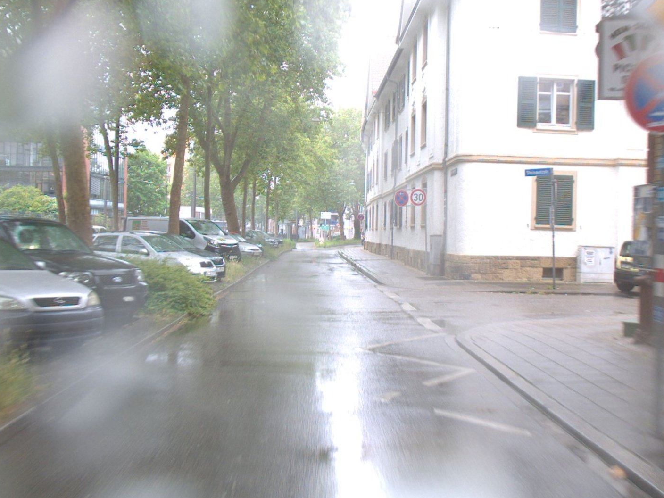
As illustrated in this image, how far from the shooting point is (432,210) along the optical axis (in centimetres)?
2772

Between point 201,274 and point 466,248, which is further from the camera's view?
point 466,248

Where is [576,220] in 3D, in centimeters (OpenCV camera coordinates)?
(789, -88, 2450)

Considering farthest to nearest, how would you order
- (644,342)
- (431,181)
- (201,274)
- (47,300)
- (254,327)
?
1. (431,181)
2. (201,274)
3. (254,327)
4. (644,342)
5. (47,300)

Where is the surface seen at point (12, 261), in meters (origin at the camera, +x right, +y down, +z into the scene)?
(-3.42, 0.13, 8.14)

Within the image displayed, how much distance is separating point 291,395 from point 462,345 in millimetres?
4081

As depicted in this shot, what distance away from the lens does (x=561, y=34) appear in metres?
5.87

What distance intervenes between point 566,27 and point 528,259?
62.6ft

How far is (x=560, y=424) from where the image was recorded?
5.98 meters

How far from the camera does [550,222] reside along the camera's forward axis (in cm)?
2445

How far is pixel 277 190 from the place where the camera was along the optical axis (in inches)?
2803

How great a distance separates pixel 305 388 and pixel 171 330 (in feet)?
16.4

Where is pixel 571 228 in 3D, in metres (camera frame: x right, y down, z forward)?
(7.69, -0.64, 24.47)

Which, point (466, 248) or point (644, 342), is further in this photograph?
point (466, 248)

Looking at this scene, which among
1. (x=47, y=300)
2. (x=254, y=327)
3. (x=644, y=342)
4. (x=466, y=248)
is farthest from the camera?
(x=466, y=248)

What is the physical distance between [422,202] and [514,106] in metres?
4.85

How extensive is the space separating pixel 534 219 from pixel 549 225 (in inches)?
19.8

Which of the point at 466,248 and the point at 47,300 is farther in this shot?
the point at 466,248

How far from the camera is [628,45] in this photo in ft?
18.8

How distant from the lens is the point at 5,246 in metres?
8.14

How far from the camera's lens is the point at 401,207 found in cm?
2759

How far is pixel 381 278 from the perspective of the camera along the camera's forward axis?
27.5 meters

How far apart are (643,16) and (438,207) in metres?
21.6
